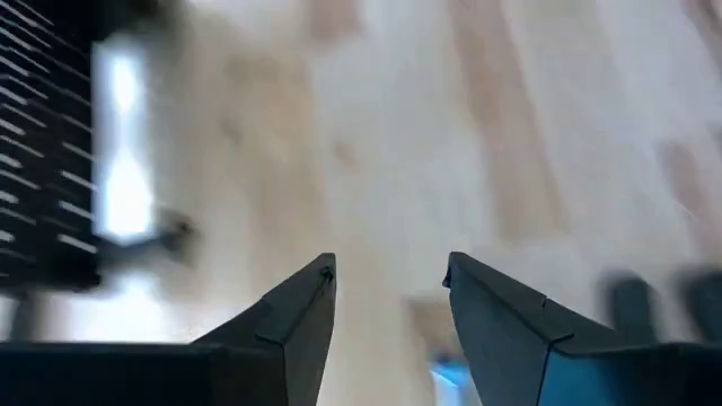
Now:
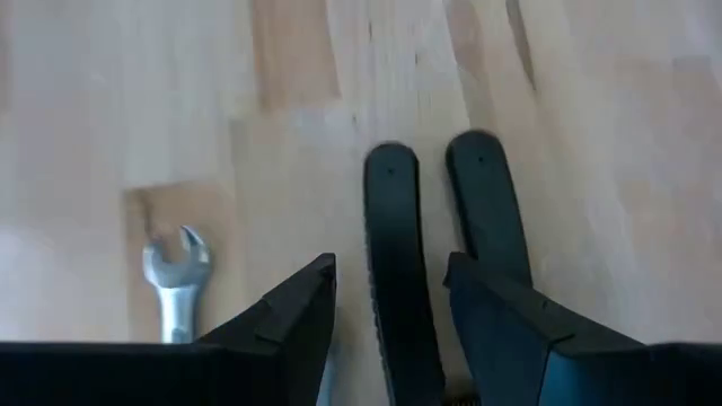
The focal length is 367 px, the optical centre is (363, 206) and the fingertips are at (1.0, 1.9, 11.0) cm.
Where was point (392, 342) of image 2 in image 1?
out of view
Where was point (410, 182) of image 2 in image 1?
[641, 301]
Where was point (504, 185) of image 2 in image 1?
out of view
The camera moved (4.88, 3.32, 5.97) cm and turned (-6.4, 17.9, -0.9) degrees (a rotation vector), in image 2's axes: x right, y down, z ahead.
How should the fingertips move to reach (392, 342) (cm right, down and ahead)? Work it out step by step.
Same point in image 1: out of view, so can't triangulate
Depth by eye ≈ 11.4 cm
Right of the camera = (x - centre x) * depth / focal length = (392 - 363) * 11.4 / 367 = 0.9 cm
Down from the camera = (y - centre y) * depth / focal length = (342 - 206) * 11.4 / 367 = 4.2 cm
Offset = (right, down, depth) - fingertips = (0.9, 4.2, 11.4) - (1.0, 1.9, 11.0) = (-0.1, 2.3, 0.4) cm
Between the fingers? no
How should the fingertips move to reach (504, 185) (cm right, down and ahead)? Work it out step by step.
Same point in image 1: out of view, so can't triangulate
Depth by eye ≈ 11.8 cm
Right of the camera = (x - centre x) * depth / focal length = (504 - 363) * 11.8 / 367 = 4.5 cm
Down from the camera = (y - centre y) * depth / focal length = (185 - 206) * 11.8 / 367 = -0.7 cm
Offset = (right, down, depth) - fingertips = (4.5, -0.7, 11.8) - (1.0, 1.9, 11.0) = (3.5, -2.6, 0.8) cm
Between the fingers? no
